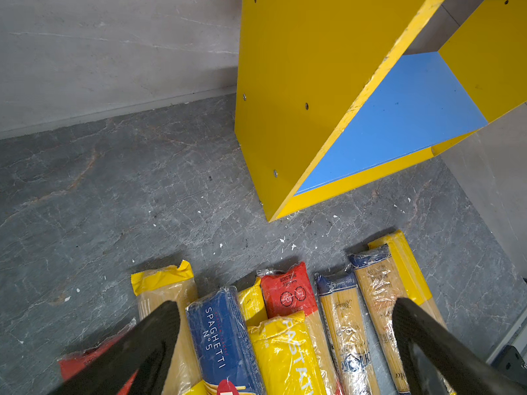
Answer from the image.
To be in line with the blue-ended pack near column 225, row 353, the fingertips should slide 0.079 m to the left.
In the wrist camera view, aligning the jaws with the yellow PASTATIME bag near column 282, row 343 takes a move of 0.005 m to the left and 0.240 m down.
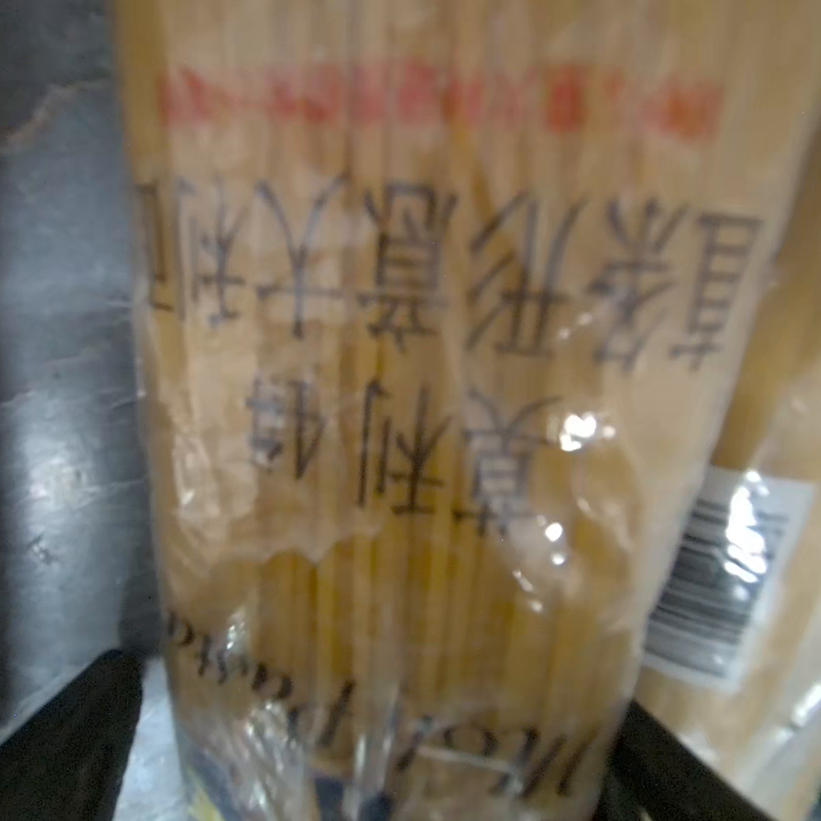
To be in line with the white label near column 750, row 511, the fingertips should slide 0.062 m to the right.
